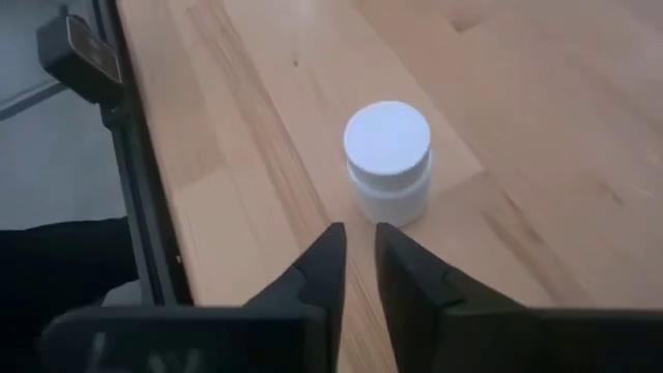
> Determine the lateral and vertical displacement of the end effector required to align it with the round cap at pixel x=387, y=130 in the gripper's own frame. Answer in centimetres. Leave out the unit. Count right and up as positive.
[1.3, 2.9]
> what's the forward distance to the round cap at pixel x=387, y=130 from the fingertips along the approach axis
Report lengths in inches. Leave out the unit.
1.7
